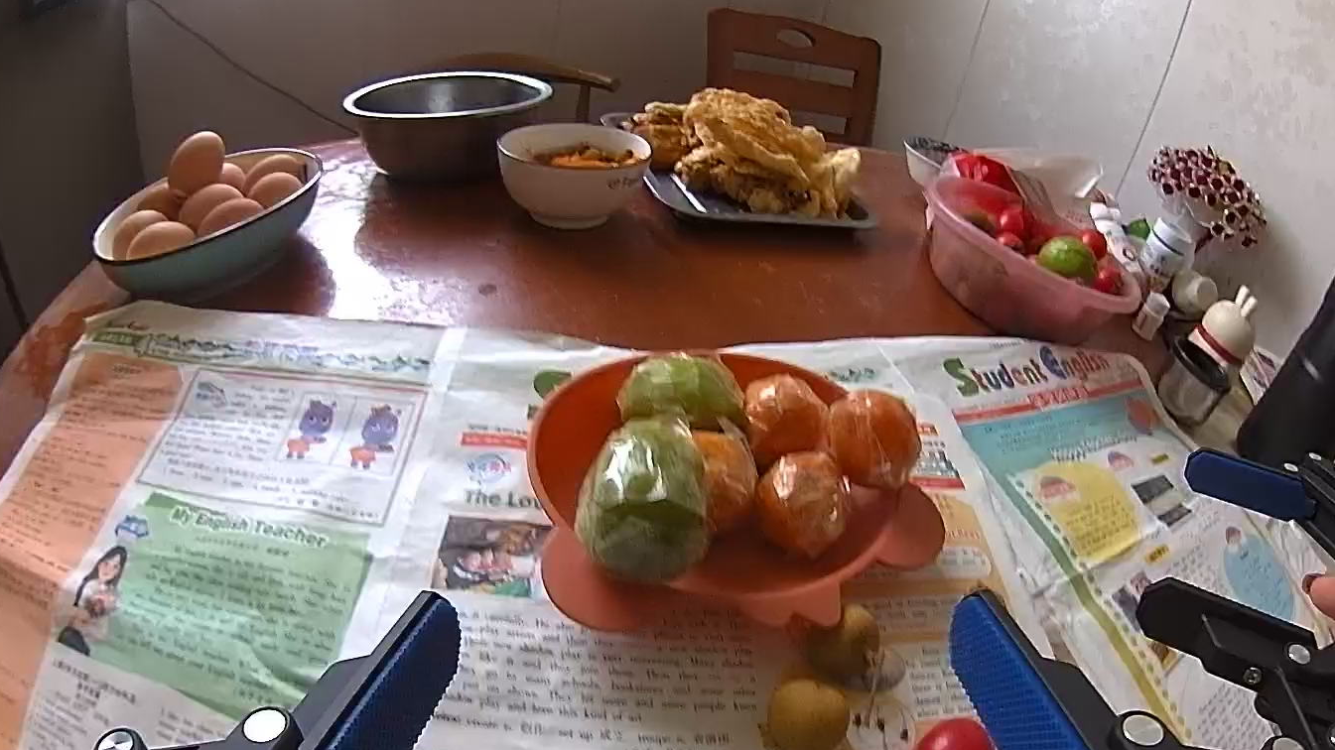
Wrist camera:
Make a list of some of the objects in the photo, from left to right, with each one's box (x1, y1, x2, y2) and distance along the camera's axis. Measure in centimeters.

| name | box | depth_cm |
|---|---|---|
| brown egg | [180, 183, 243, 228] | 28.8 |
| brown egg | [199, 196, 263, 237] | 28.6 |
| brown egg | [247, 172, 303, 208] | 31.7 |
| white ceramic bowl | [497, 123, 651, 230] | 39.1 |
| orange plastic bowl | [528, 353, 944, 631] | 23.0 |
| green plastic-wrapped fruit | [575, 417, 709, 582] | 17.0 |
| green plastic-wrapped fruit | [616, 353, 744, 429] | 25.3 |
| plastic-wrapped orange | [693, 431, 758, 534] | 22.8 |
| plastic-wrapped orange | [744, 374, 828, 468] | 25.3 |
| plastic-wrapped orange | [756, 451, 850, 559] | 22.5 |
| plastic-wrapped orange | [828, 389, 921, 489] | 22.8 |
| pink plastic basket | [926, 176, 1140, 343] | 41.1 |

